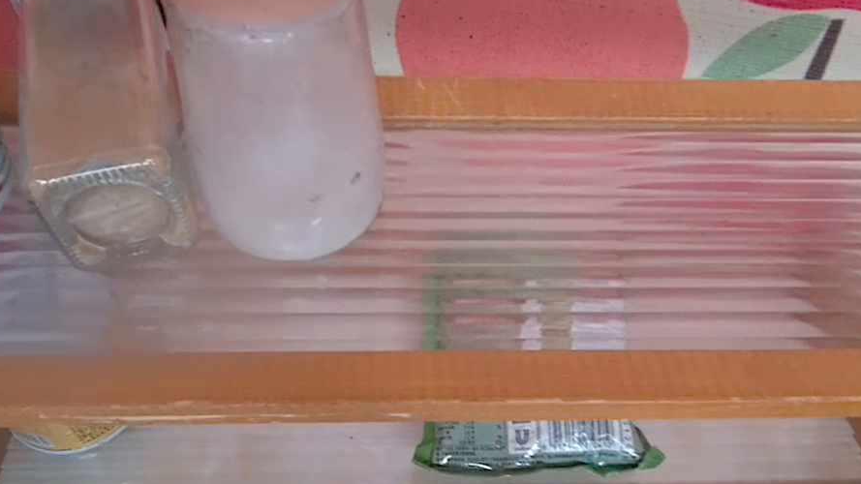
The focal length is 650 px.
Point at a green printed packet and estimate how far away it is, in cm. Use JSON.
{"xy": [467, 447], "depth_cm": 32.0}
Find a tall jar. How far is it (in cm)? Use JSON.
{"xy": [273, 60], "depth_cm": 16.9}
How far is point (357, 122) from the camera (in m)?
0.193
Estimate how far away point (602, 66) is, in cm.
40.4
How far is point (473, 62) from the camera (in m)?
0.407
